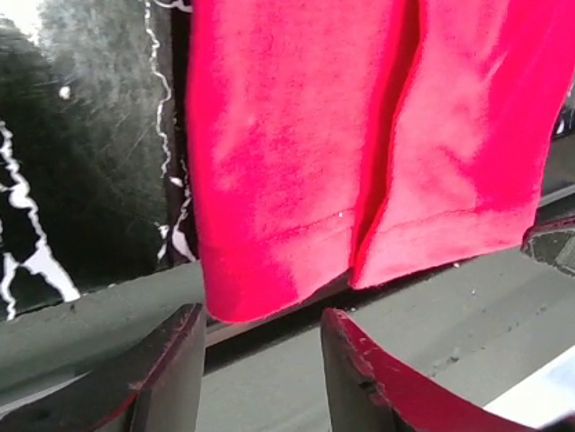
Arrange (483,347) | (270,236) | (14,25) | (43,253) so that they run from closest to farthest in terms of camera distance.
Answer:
(14,25), (43,253), (270,236), (483,347)

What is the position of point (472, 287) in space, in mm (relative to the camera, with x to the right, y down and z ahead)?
(89, 35, 259)

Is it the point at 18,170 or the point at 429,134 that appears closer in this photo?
the point at 18,170

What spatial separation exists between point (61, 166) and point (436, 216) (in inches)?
5.08

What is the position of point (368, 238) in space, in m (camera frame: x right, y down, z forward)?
(0.026, 0.007, 0.176)

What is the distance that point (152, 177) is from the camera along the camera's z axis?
136 millimetres

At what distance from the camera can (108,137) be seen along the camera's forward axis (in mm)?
125

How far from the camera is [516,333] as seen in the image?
308mm

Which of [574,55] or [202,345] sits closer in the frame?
[202,345]

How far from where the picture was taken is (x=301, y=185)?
15.6 centimetres

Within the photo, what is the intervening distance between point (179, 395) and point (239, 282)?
0.051 m

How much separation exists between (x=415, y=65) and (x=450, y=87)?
22mm

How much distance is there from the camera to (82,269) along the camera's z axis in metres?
0.134

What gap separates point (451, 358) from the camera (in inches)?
10.73

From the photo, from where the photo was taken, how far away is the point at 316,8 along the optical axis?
141 millimetres

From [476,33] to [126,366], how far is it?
15.1 cm

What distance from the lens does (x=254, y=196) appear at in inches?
5.74

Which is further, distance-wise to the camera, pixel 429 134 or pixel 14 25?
pixel 429 134

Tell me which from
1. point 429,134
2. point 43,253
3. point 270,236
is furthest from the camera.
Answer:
point 429,134

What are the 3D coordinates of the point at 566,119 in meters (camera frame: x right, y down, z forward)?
(0.127, -0.044, 0.251)

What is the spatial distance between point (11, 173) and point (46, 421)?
6.8 centimetres

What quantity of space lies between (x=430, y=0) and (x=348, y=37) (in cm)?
2.9

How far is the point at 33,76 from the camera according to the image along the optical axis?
11.1 cm
